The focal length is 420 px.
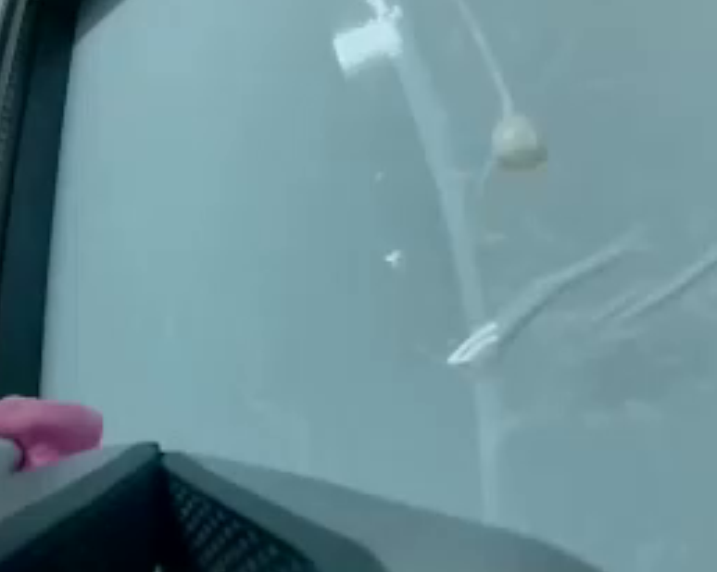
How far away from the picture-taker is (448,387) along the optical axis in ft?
0.713

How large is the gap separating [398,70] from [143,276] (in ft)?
0.768

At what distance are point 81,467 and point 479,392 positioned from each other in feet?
0.582

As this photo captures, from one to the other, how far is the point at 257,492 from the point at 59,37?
1.885 ft

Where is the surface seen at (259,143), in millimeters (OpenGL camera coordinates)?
(-62, 98, -276)

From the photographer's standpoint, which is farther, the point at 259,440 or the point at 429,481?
the point at 259,440

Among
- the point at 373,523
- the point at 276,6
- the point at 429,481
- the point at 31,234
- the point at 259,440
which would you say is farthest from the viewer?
the point at 31,234

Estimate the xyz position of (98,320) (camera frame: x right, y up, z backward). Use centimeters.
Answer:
(-21.5, -3.5, -31.2)

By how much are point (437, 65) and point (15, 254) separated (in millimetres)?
399

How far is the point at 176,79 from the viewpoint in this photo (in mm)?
316

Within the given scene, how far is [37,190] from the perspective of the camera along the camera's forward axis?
1.124ft

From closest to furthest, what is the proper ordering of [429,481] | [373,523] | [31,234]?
[373,523] < [429,481] < [31,234]

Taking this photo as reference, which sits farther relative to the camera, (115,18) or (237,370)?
(115,18)

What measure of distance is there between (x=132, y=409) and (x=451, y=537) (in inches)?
11.10

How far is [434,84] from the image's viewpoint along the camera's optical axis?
0.238 m

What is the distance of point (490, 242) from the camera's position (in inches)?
8.66

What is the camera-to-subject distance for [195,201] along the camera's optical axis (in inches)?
11.39

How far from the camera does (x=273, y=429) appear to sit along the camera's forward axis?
244 millimetres

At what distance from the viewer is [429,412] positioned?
21.8 centimetres

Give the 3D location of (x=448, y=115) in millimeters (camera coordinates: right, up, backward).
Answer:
(53, 89, -234)

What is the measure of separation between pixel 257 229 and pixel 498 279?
0.470ft

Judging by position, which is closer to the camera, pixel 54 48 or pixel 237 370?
pixel 237 370

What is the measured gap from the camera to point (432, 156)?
0.235 m
